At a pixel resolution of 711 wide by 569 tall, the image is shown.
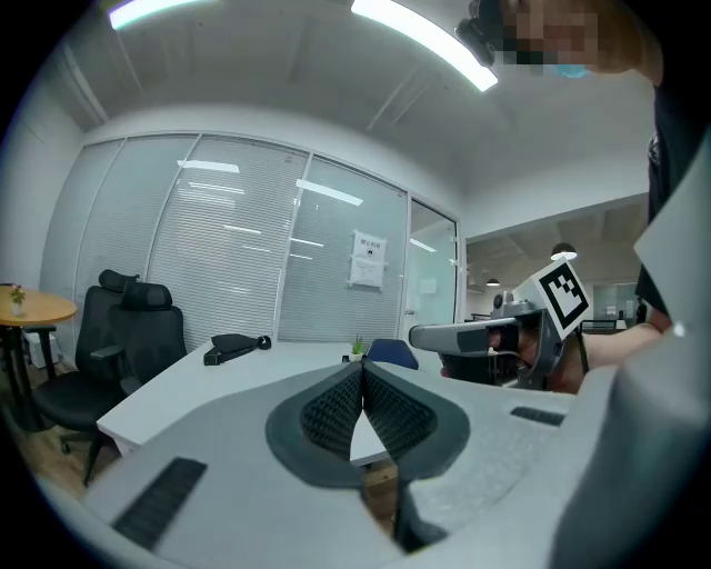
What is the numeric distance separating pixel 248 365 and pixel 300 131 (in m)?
1.90

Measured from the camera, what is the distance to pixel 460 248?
79.06 inches

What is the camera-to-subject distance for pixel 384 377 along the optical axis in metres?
0.08

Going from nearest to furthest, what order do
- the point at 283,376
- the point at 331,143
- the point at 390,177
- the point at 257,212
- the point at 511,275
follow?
the point at 283,376 → the point at 257,212 → the point at 331,143 → the point at 390,177 → the point at 511,275

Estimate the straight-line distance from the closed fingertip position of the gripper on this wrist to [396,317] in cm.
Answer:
149.1

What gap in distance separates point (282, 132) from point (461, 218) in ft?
7.84

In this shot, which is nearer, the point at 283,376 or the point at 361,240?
the point at 283,376

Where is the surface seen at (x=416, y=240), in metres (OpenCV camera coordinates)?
(0.637, -0.456, 1.736)

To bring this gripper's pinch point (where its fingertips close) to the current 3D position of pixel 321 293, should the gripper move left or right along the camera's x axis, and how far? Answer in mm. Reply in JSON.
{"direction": "left", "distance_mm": 282}

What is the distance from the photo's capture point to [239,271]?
1.03 metres

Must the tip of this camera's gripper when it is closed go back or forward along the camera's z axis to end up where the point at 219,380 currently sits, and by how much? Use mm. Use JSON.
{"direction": "forward", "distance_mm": 358}

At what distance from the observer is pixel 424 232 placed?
1.81 m

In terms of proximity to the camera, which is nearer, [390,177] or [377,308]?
[377,308]

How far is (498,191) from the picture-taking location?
5.473ft

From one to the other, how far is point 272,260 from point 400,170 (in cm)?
165.1

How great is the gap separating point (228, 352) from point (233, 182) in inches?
47.76

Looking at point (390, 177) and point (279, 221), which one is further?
point (390, 177)

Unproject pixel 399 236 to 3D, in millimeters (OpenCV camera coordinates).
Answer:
(416, -460, 1600)

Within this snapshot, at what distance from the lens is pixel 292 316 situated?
117.3 cm

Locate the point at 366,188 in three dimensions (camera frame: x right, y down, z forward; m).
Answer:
(0.083, -0.903, 1.481)

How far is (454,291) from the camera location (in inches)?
78.01

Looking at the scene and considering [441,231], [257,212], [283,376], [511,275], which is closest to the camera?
[283,376]

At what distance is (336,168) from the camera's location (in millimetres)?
1367

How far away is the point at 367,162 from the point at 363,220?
66.6 cm

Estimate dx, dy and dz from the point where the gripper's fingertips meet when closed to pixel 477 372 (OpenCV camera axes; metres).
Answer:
(0.127, 0.048, 0.041)

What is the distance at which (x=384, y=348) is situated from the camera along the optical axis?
1.19 meters

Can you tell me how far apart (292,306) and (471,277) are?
526.7cm
